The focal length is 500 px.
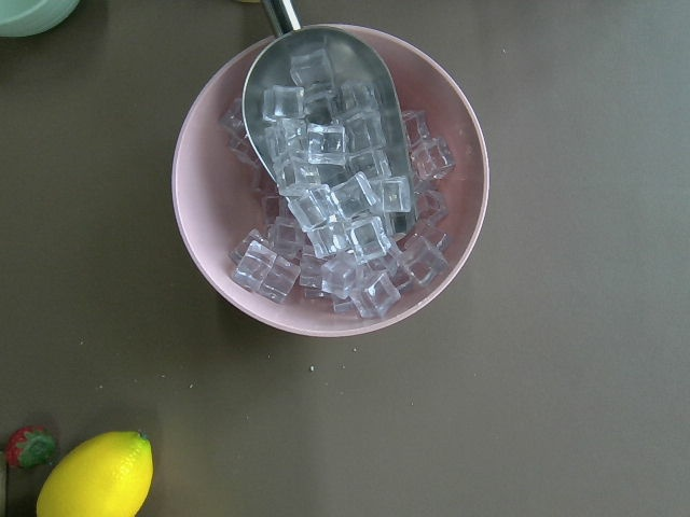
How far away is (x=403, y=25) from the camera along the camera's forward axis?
41.7 centimetres

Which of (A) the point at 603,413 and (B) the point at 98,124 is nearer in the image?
(A) the point at 603,413

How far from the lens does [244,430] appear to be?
15.59 inches

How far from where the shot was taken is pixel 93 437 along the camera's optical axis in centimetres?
37.0

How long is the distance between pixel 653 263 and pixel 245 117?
33.0 cm

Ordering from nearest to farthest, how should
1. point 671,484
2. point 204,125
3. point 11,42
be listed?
point 204,125 → point 671,484 → point 11,42

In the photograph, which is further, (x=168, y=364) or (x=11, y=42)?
(x=11, y=42)

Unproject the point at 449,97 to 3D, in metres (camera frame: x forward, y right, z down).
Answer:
(0.321, 0.066, -0.103)

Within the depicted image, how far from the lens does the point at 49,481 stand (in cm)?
34.7

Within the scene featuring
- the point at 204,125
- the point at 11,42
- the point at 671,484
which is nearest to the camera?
the point at 204,125

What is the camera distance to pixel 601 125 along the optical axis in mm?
404

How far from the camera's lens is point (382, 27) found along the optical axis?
1.373 feet

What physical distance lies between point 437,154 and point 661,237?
198 mm

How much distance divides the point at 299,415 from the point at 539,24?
0.375 meters

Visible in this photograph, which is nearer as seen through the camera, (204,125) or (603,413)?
(204,125)

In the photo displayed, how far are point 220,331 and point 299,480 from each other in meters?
0.133

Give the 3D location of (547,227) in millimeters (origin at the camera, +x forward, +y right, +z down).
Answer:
(399, 161, -23)

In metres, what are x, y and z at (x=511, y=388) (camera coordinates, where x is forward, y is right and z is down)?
(0.390, 0.129, 0.103)

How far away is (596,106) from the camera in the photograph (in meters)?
0.405

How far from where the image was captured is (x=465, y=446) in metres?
0.388

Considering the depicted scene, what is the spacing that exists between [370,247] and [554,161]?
0.189 meters

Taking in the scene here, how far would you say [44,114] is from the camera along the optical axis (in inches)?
16.66

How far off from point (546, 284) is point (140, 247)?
330 mm
